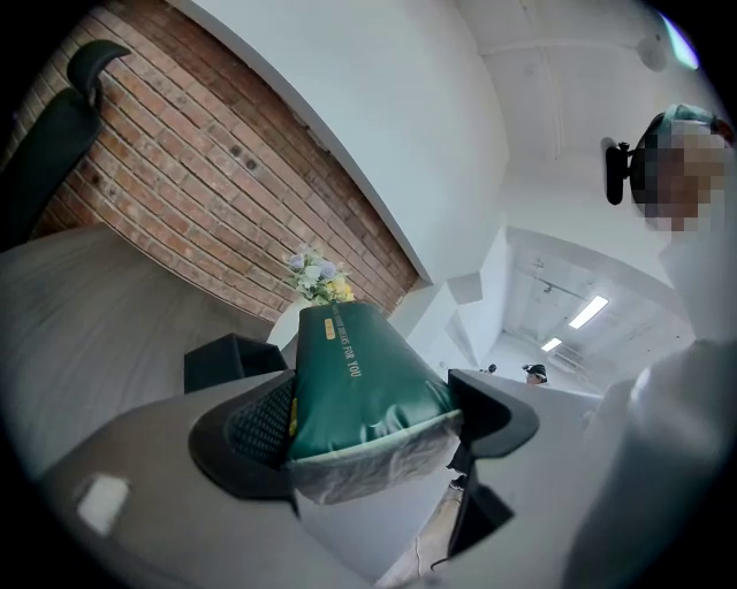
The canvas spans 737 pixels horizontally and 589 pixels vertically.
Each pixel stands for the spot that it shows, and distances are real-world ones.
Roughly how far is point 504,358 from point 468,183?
18.162 ft

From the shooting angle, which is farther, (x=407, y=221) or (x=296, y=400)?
(x=407, y=221)

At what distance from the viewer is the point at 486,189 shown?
1041mm

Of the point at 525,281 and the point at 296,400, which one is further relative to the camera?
the point at 525,281

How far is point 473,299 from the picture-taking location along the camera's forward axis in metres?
1.199

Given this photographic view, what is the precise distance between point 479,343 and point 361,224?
319.5cm

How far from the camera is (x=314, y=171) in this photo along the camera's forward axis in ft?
1.779

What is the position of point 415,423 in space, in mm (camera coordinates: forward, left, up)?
(61, -19, -55)

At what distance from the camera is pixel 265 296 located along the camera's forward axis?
24.30 inches

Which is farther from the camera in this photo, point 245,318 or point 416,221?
point 416,221

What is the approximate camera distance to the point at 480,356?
366.6 cm

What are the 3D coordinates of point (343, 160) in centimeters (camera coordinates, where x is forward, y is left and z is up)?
(51.2, 9.2, 45.7)

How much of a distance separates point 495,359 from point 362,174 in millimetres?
5988

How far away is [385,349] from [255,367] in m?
0.418

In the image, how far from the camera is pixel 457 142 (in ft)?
2.312

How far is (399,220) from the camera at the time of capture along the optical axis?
2.267 ft

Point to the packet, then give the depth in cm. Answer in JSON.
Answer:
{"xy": [346, 379], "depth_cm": 8.3}

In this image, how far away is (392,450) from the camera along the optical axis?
0.056 metres
